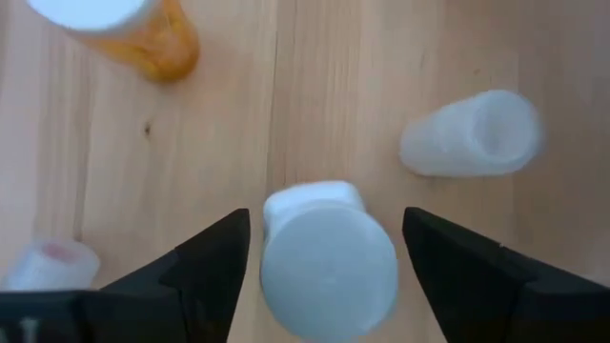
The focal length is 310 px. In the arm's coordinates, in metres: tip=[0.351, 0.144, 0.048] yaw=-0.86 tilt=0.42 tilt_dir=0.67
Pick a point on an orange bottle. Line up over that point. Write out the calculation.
Orange bottle: pixel (143, 34)
Spot straight below the gripper: (334, 224)
Gap right in the picture ≈ -0.072 m
Gap up in the picture ≈ 0.070 m
Picture right, in the arm's axes = (cos(yaw), sin(yaw)) = (cos(-0.86), sin(-0.86)) = (0.652, -0.758)
Picture up, in the arm's axes = (-sin(yaw), cos(yaw)) = (0.758, 0.652)
Move = gap right * picture right + gap up * picture up = -0.072 * (0.652, -0.758) + 0.070 * (0.758, 0.652) = (0.006, 0.100) m
Target = tip + move = (0.351, 0.144) + (0.006, 0.100) = (0.357, 0.244) m
Length of the move = sqrt(0.006^2 + 0.100^2) = 0.100 m
Already lined up (within 0.02 m)? 0.100 >= 0.02, so no
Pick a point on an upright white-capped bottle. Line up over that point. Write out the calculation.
Upright white-capped bottle: pixel (328, 262)
Spot straight below the gripper: (334, 224)
Gap right in the picture ≈ -0.005 m
Gap up in the picture ≈ -0.007 m
Picture right, in the arm's axes = (cos(yaw), sin(yaw)) = (cos(-0.86), sin(-0.86)) = (0.652, -0.758)
Picture up, in the arm's axes = (-sin(yaw), cos(yaw)) = (0.758, 0.652)
Move = gap right * picture right + gap up * picture up = -0.005 * (0.652, -0.758) + (-0.007) * (0.758, 0.652) = (-0.009, -0.001) m
Target = tip + move = (0.351, 0.144) + (-0.009, -0.001) = (0.342, 0.143) m
Length of the move = sqrt((-0.009)^2 + (-0.001)^2) = 0.009 m
Already lined up (within 0.02 m)? 0.009 < 0.02, so yes
